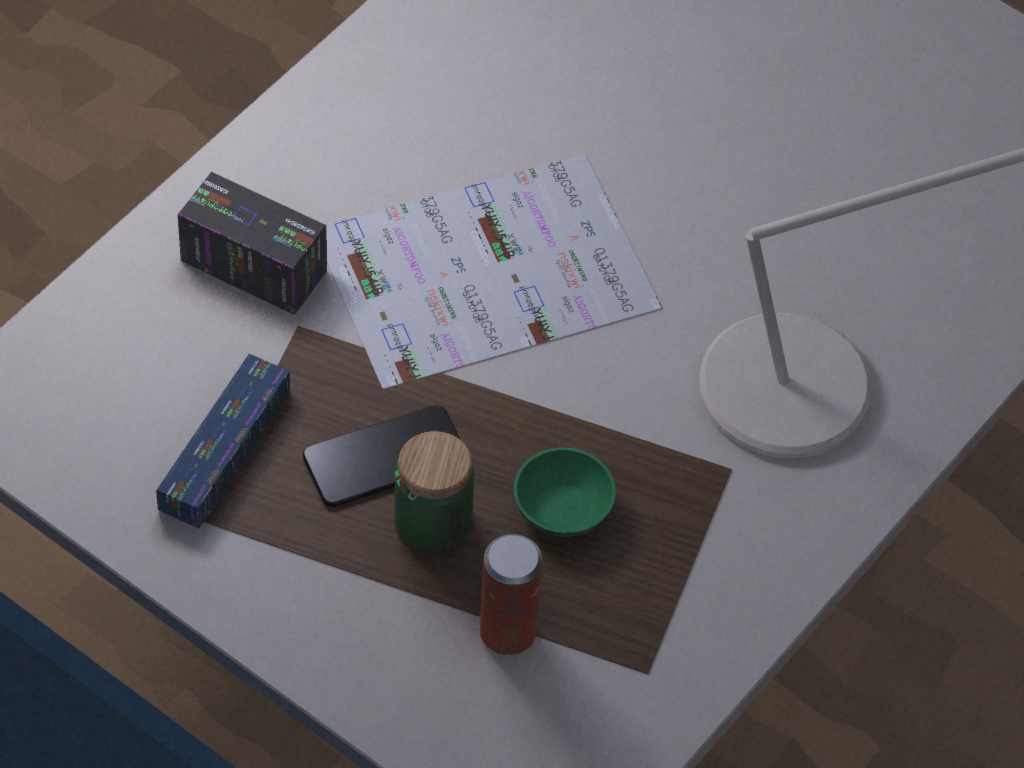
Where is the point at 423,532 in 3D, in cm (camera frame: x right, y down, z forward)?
(-8.3, 13.9, 313.3)

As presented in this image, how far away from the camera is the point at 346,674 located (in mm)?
3086

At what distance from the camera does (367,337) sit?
3.306 metres

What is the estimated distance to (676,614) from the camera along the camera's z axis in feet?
10.292

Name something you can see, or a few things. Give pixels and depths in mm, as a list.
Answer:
- box (252, 243): 3274 mm

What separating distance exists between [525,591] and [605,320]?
1.356ft

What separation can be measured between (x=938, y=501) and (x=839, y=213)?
37.75 inches

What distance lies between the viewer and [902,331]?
3.337 m

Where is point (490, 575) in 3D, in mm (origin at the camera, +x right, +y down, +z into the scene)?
(-19, 172, 3001)

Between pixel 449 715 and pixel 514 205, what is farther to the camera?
pixel 514 205

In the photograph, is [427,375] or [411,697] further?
[427,375]

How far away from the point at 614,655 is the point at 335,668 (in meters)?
0.260

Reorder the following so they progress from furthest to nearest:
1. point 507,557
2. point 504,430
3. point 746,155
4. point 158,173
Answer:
point 158,173 > point 746,155 > point 504,430 > point 507,557

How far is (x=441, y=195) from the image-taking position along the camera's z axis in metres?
3.413

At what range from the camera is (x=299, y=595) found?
3134 millimetres

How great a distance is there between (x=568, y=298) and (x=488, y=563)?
428mm

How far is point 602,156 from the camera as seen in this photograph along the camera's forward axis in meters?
3.452

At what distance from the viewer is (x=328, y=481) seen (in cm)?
319.7
